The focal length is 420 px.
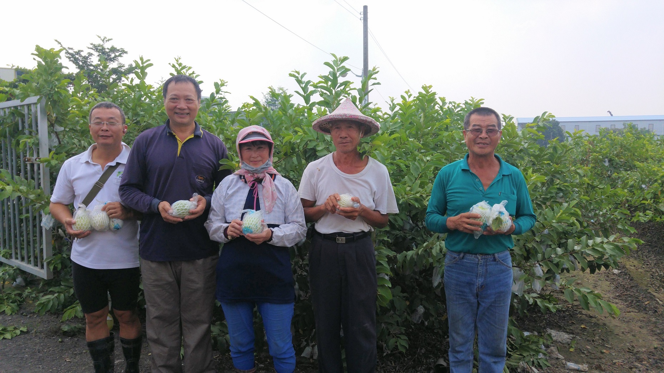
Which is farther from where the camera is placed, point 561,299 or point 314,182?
point 561,299

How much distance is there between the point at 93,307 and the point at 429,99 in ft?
9.85

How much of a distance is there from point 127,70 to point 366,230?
4535 mm

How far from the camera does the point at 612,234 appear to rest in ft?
15.6

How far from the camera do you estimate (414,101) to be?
373cm

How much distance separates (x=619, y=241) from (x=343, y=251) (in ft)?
7.02

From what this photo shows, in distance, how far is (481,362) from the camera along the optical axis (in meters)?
2.42

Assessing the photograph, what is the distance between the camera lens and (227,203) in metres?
2.44

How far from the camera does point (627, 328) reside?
13.8 ft

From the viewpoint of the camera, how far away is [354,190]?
2.45 meters

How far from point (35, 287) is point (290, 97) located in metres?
3.71

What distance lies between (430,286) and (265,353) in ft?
4.62

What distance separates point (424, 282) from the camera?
3.30 metres

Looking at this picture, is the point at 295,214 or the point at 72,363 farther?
the point at 72,363

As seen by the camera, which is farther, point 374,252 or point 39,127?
point 39,127

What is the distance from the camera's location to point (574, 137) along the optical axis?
5105mm

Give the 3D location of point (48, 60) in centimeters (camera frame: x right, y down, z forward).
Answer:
(-261, -116, 386)

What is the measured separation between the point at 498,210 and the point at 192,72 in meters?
3.62

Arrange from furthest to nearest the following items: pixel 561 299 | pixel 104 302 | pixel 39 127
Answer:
pixel 561 299 → pixel 39 127 → pixel 104 302

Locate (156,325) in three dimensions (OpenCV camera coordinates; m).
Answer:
(-1.05, 0.83, 2.50)

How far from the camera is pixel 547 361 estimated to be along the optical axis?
3.31 meters

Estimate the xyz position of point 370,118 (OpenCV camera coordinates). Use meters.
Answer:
(0.23, -0.40, 2.47)

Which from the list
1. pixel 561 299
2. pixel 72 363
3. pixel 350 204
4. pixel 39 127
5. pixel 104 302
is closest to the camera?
pixel 350 204
